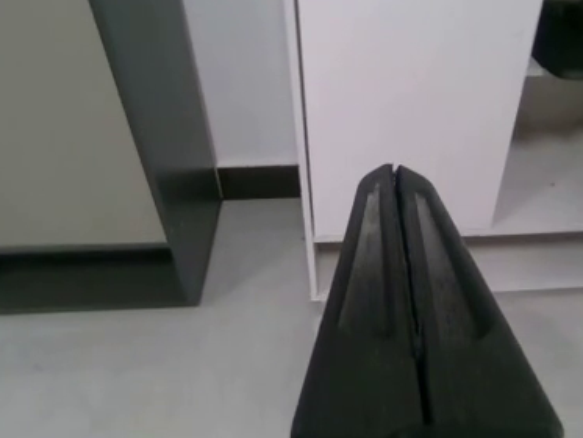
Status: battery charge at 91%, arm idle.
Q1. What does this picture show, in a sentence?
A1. It shows a closed black gripper in front of a white cabinet and a dark grey piece of furniture on a pale floor.

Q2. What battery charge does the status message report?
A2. The battery charge is reported as 91%.

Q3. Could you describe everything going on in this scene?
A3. A black two-fingered gripper with its fingers closed points forward over a pale grey floor. Ahead of it is a white cabinet with an open section on the right, and to the left is a dark grey piece of furniture with a lighter beige-grey panel. Between them, a white wall with a dark baseboard is visible.

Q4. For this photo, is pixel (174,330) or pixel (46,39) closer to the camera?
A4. Pixel (46,39)

